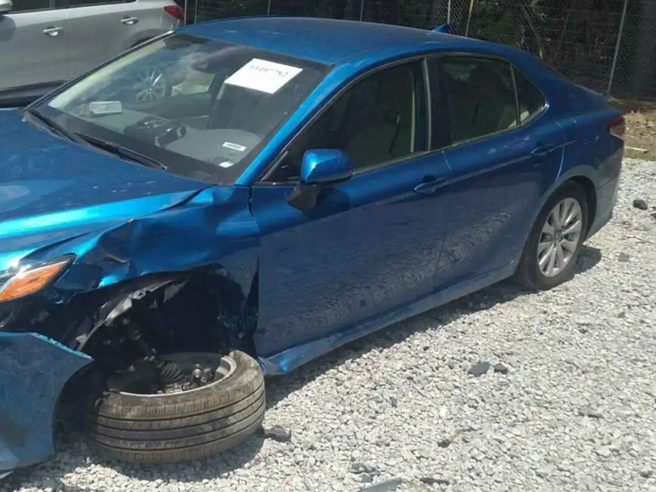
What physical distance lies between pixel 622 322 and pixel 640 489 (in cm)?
187

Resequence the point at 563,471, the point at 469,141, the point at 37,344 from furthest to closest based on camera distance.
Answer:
the point at 469,141, the point at 563,471, the point at 37,344

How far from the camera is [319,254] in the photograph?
4400 millimetres

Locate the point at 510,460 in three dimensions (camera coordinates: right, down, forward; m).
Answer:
(0.78, 0.92, 4.22)

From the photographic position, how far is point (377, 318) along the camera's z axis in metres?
4.89

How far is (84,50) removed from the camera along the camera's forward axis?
10.1 meters

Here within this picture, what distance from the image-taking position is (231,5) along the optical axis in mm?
18942

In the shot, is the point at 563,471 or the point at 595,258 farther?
the point at 595,258

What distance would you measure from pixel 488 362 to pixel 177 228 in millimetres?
2020

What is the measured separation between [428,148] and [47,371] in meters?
2.40

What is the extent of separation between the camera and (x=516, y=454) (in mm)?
4277

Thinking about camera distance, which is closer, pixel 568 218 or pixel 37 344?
pixel 37 344

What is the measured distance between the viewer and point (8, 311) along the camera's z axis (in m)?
3.35

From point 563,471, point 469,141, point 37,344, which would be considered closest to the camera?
point 37,344

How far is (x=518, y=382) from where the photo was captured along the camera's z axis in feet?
16.2

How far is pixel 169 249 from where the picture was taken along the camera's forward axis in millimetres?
3815

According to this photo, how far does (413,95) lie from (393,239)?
2.63ft

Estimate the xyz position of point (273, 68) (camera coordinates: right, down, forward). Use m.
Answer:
(-0.27, -0.88, 4.79)

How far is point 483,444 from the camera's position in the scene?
4326mm

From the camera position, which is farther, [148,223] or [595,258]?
[595,258]

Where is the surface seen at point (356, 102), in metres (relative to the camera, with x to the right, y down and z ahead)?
(0.14, -0.70, 4.72)

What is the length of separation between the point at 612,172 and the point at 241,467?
356cm

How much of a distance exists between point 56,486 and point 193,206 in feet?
3.98
